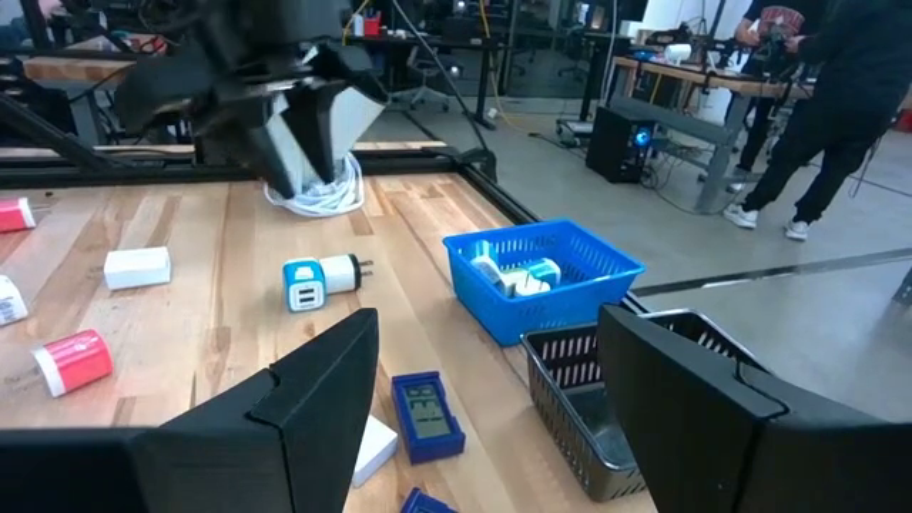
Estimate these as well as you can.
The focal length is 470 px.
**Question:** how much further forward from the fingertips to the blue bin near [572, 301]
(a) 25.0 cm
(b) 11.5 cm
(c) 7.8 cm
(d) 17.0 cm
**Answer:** (a) 25.0 cm

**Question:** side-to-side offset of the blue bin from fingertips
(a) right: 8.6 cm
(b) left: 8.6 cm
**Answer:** (a) right: 8.6 cm

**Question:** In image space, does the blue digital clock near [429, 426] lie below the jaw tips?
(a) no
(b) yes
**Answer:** (b) yes

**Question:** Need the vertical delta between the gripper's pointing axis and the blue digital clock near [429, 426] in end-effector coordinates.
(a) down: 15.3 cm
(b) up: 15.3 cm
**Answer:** (a) down: 15.3 cm

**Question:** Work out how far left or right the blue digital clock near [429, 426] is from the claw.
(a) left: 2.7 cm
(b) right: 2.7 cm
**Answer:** (a) left: 2.7 cm

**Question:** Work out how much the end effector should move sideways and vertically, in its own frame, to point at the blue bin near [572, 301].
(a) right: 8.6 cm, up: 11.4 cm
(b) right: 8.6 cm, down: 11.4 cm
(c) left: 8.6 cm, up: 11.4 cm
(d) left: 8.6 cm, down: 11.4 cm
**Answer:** (b) right: 8.6 cm, down: 11.4 cm

